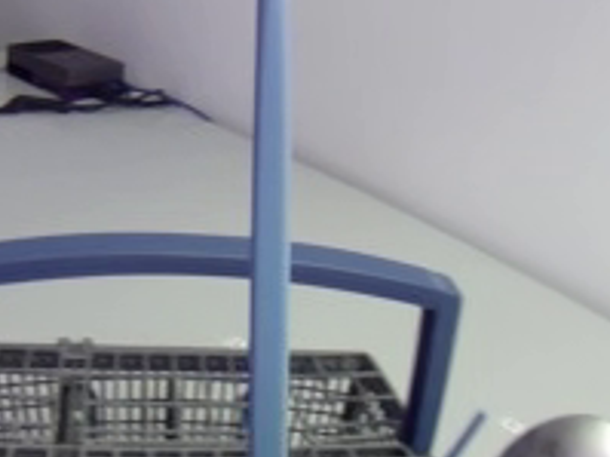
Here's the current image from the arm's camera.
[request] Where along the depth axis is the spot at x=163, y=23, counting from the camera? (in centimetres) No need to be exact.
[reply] about 114 centimetres
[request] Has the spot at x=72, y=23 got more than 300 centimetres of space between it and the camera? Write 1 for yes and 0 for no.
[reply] 0
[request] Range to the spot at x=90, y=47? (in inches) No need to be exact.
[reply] about 52 inches
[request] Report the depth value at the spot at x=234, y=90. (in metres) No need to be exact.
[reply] about 1.07 metres
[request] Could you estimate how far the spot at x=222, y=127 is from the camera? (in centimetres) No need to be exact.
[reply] about 109 centimetres
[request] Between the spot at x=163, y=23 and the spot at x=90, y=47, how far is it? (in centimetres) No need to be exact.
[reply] about 25 centimetres
